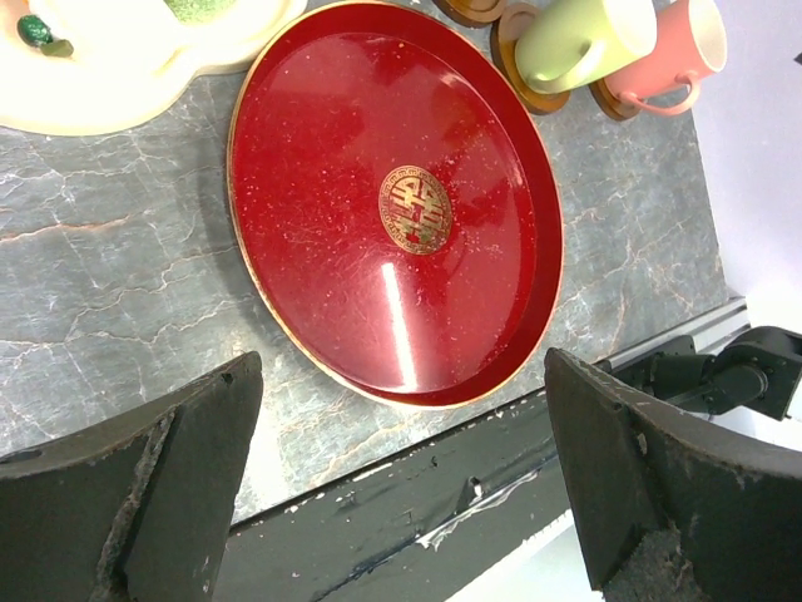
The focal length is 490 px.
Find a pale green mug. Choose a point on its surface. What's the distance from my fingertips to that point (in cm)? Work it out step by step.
Where the fingertips would meet: pixel (401, 367), depth ≈ 14.9 cm
Pale green mug: pixel (578, 40), depth ≈ 40.4 cm
Forward = object depth - fingertip depth = 40.4 - 14.9 = 25.5 cm
Right of the fingertips ≈ 14.3 cm
Down from the fingertips ≈ -23.7 cm
Straight-line distance = √(forward² + right² + down²) = √(25.5² + 14.3² + (-23.7)²) = 37.6 cm
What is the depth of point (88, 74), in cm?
25.3
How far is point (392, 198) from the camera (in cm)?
37.1
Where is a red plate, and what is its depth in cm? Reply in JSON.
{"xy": [394, 191], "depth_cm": 37.3}
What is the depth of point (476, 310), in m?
0.411
